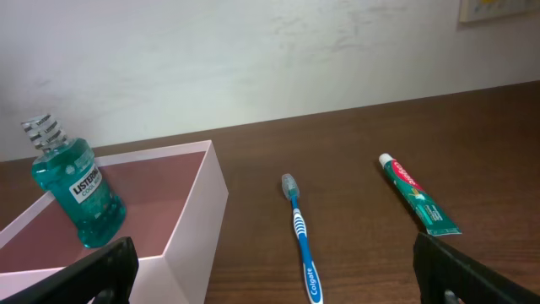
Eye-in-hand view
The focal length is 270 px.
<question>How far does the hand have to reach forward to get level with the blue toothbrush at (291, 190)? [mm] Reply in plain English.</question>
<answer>In the gripper's forward direction, the gap from the tips to the blue toothbrush at (291, 190) measures 239 mm.</answer>
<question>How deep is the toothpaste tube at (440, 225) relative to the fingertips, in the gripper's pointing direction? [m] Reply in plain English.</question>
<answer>Only counting the approach direction, the toothpaste tube at (440, 225) is forward of the fingertip plane by 0.154 m.</answer>
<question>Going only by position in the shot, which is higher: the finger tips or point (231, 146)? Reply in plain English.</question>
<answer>Point (231, 146) is higher in the shot.</answer>
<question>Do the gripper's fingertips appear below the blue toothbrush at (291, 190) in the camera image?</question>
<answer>Yes.</answer>
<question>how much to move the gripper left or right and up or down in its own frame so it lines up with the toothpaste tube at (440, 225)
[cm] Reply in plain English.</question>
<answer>To center the toothpaste tube at (440, 225) on the tool axis, the gripper moves 17.8 cm to the right and 11.6 cm down.</answer>
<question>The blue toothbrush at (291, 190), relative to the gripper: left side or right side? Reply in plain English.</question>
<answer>From the hand's current position, the blue toothbrush at (291, 190) is to the right.</answer>
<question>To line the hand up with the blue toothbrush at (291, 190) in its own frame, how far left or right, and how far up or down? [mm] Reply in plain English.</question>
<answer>The alignment correction needed for the blue toothbrush at (291, 190) in the gripper's own frame is 30 mm to the right and 128 mm down.</answer>
